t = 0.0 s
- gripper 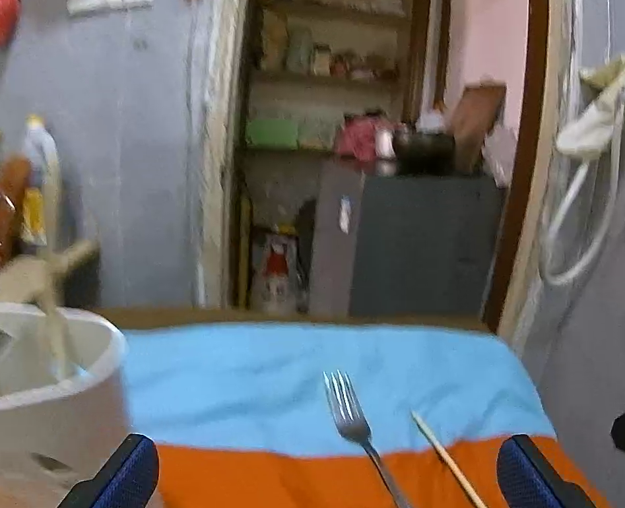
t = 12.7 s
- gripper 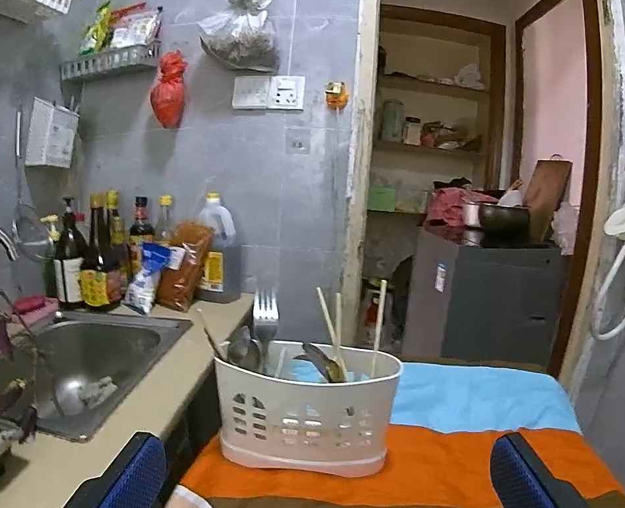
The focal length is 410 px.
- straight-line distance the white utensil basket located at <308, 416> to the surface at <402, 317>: 67 inches
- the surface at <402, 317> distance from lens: 79 inches
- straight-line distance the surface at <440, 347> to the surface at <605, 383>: 25 inches
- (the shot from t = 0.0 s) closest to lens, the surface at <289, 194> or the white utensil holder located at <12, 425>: The white utensil holder located at <12, 425>
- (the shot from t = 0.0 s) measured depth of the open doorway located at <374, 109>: 80 inches
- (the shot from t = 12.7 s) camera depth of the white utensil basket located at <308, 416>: 15 inches
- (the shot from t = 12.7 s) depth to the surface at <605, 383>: 38 inches
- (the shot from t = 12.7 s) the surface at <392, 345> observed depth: 79 inches
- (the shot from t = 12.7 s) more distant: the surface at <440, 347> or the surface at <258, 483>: The surface at <440, 347>
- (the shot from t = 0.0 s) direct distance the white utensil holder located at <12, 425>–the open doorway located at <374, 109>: 84 inches
